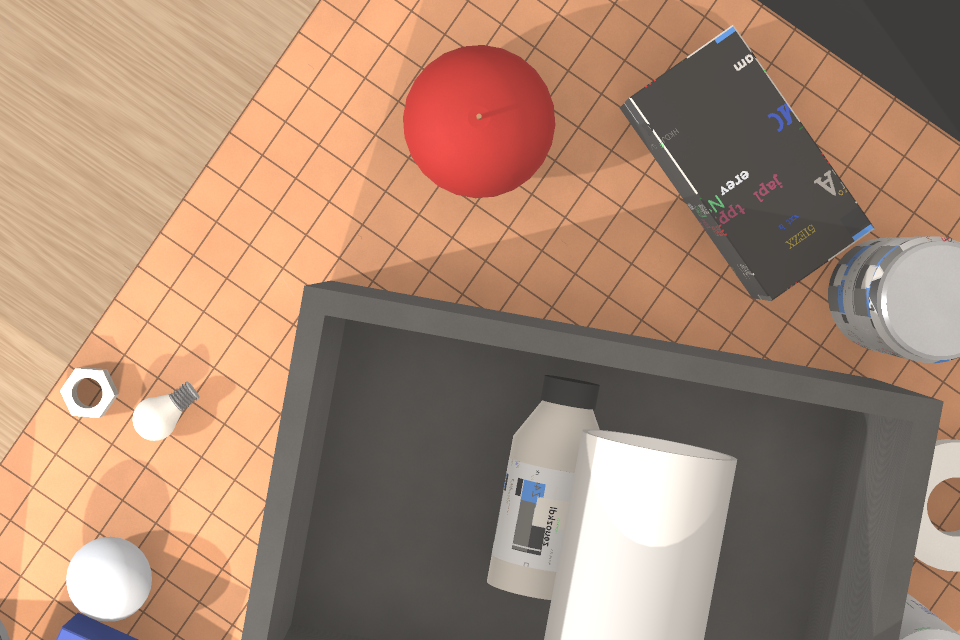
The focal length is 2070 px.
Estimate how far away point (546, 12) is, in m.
1.117
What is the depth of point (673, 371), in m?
0.953
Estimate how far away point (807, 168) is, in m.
1.044
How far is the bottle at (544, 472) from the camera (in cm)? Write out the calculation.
True span: about 11.5 cm
Edge pixels: (511, 592), (571, 379)
Span in the image = sqrt((571 - 511)^2 + (592 - 379)^2) = 221 px
Distance from the camera = focal length * true span / span in the image = 2070 * 11.5 / 221 = 107.7 cm
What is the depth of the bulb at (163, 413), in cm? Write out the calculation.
True span: about 3.8 cm
Edge pixels: (135, 428), (198, 396)
Span in the image = sqrt((198 - 135)^2 + (428 - 396)^2) = 71 px
Distance from the camera = focal length * true span / span in the image = 2070 * 3.8 / 71 = 110.8 cm
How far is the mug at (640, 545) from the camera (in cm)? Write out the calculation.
True span: about 7.8 cm
Edge pixels: (564, 532), (718, 560)
Span in the image = sqrt((718 - 564)^2 + (560 - 532)^2) = 157 px
Distance from the camera = focal length * true span / span in the image = 2070 * 7.8 / 157 = 102.8 cm
